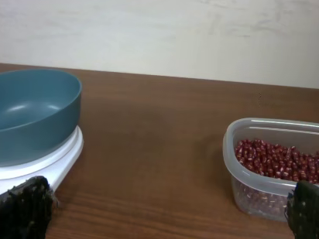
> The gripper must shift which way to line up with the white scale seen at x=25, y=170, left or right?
left
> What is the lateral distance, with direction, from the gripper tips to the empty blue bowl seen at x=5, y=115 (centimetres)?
left: 25.2 cm
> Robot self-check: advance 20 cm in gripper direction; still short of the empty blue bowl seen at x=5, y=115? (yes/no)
yes
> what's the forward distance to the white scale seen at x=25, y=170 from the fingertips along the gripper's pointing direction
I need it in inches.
~6.4 in
